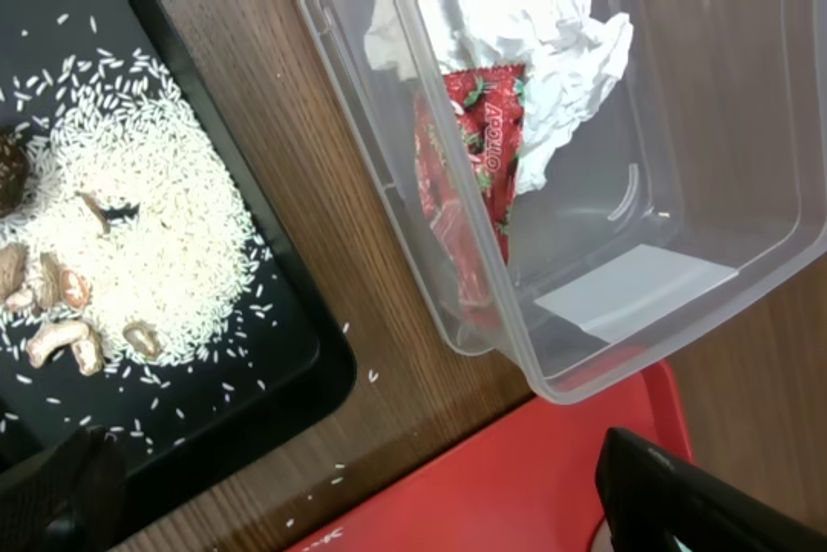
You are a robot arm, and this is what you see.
From the hand's current position, the red tray at (501,496) is to the right.
The remaining forward travel before the fingers are even with the black tray at (235,427) is 13.9 cm.
The sideways correction needed to align the end effector with the black tray at (235,427) is 7.0 cm left.
The gripper's remaining advance to be level with the red tray at (501,496) is 17.3 cm.
